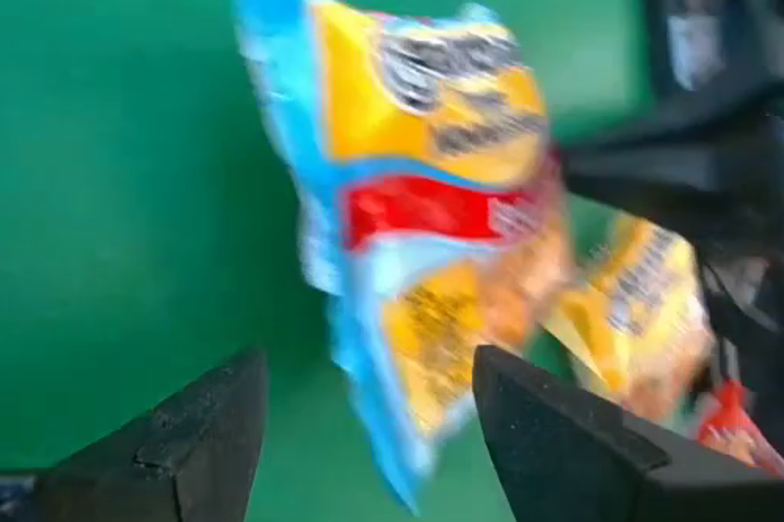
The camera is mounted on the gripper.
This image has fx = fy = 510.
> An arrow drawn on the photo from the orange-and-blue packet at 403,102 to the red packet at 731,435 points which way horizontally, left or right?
right
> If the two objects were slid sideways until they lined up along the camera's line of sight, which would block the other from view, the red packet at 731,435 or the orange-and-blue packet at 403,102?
the orange-and-blue packet
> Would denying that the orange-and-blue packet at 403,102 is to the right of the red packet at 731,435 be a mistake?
no
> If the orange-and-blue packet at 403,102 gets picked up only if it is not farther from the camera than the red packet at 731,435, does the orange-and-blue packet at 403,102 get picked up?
yes
